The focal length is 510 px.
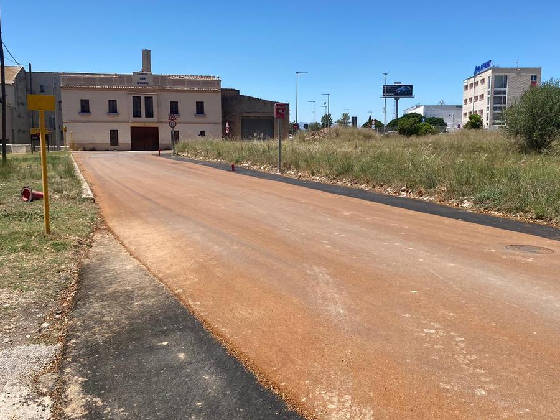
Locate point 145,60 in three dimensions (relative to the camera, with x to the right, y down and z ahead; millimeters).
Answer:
(-18606, -20775, 71965)

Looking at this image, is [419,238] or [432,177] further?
[432,177]

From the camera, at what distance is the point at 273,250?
769cm

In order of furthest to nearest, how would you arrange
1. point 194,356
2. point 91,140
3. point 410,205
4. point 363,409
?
1. point 91,140
2. point 410,205
3. point 194,356
4. point 363,409

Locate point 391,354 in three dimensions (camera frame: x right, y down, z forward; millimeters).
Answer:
(888, 1148, 4015)

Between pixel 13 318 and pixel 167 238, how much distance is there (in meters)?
3.86

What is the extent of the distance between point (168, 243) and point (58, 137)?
239ft

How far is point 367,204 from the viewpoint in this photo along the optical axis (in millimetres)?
12772

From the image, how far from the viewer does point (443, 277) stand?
6.08 m

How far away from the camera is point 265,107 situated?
238 ft

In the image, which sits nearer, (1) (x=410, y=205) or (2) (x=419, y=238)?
(2) (x=419, y=238)

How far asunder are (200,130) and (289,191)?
53.7 m

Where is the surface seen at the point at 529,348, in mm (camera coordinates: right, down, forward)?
(2025, 1123, 4048)

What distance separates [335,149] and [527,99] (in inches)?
390

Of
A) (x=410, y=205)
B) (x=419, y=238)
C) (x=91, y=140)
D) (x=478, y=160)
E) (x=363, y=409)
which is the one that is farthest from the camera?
(x=91, y=140)

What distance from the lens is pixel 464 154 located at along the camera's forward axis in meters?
18.7

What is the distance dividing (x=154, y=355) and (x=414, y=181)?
38.6 feet

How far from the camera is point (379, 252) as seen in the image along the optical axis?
293 inches

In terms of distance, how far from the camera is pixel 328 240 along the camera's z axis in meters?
8.31

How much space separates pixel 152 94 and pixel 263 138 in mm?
15723

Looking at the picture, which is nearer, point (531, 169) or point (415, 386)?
point (415, 386)

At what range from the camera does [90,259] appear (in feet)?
24.6

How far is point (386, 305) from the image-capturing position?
5.14 metres
